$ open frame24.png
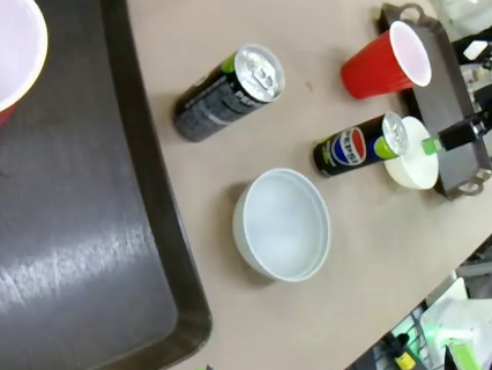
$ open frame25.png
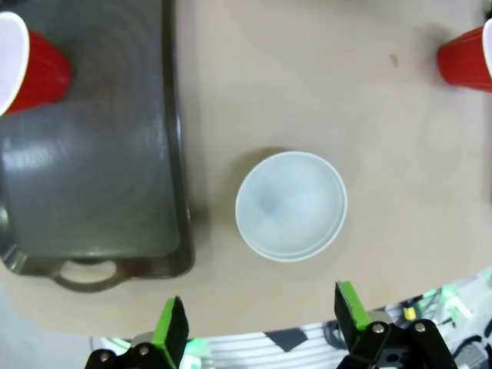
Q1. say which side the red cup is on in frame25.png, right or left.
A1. Left.

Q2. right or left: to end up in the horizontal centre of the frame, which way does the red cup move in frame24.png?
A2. Left.

